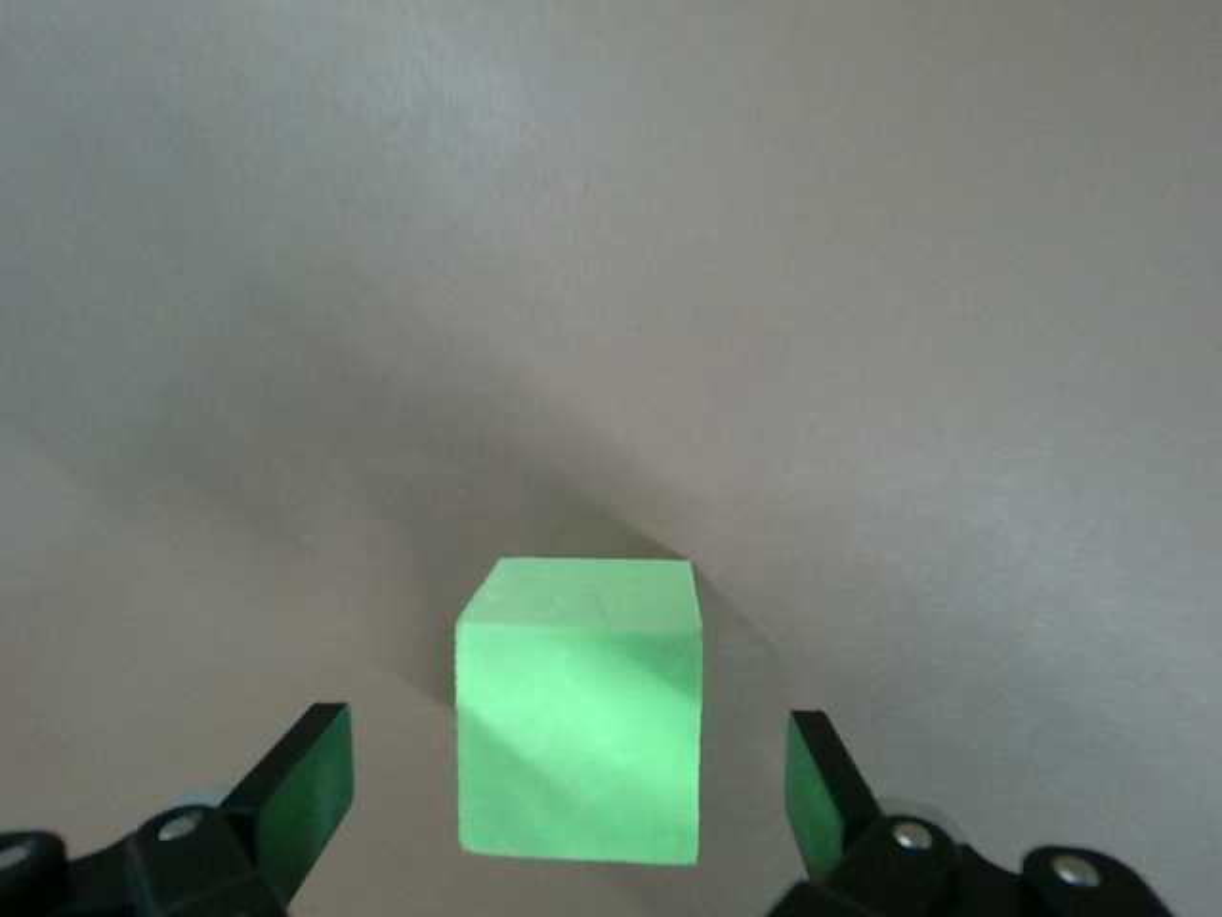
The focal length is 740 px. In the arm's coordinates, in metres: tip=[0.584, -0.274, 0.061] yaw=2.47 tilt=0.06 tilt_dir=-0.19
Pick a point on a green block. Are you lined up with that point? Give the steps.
Green block: pixel (579, 711)
Spot straight below the gripper: (573, 733)
Error right in the image: about 0.001 m
Error up in the image: about 0.005 m
Image right, in the arm's axes = (cos(yaw), sin(yaw)) = (cos(2.47), sin(2.47)) = (-0.783, 0.622)
Image up, in the arm's axes = (-sin(yaw), cos(yaw)) = (-0.622, -0.783)
Move = error right * image right + error up * image up = 0.001 * (-0.783, 0.622) + 0.005 * (-0.622, -0.783) = (-0.004, -0.003) m
Goal = tip + move = (0.584, -0.274) + (-0.004, -0.003) = (0.580, -0.277) m
Distance to move = sqrt((-0.004)^2 + (-0.003)^2) = 0.005 m
Lined up (within 0.02 m)? 0.005 < 0.02, so yes
